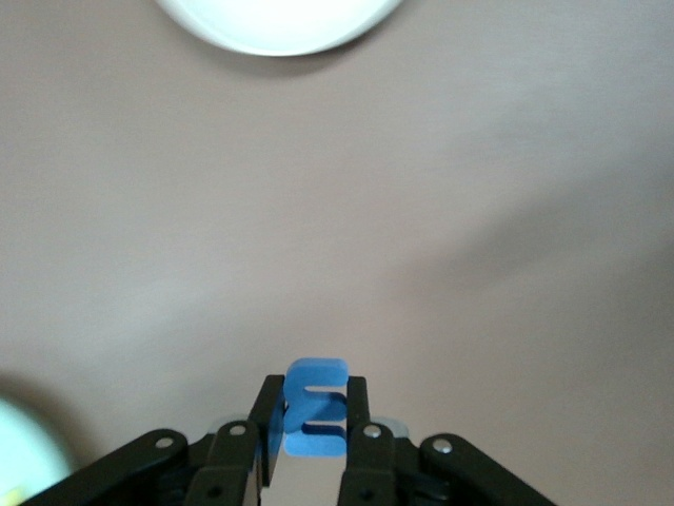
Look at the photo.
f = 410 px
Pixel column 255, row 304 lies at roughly 32 cm from the camera.
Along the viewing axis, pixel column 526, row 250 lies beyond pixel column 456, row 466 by 20 cm.
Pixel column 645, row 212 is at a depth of 29 cm.
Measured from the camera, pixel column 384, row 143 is 30 cm away.
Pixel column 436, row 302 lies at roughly 31 cm from the camera.
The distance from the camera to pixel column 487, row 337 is 31 cm.
